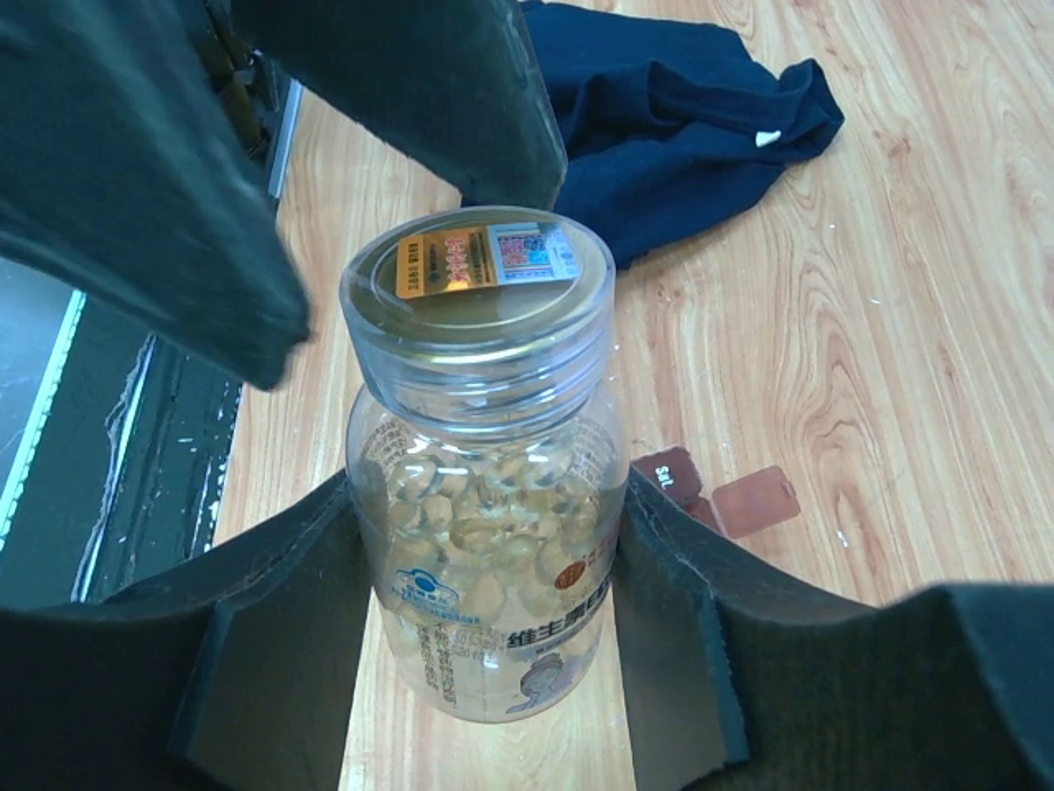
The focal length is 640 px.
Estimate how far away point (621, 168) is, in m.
0.390
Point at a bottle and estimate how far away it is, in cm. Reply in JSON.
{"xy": [488, 460], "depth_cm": 9.3}
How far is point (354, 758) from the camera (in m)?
0.310
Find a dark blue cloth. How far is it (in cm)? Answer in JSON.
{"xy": [661, 102], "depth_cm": 40.4}
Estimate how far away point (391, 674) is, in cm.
32.6
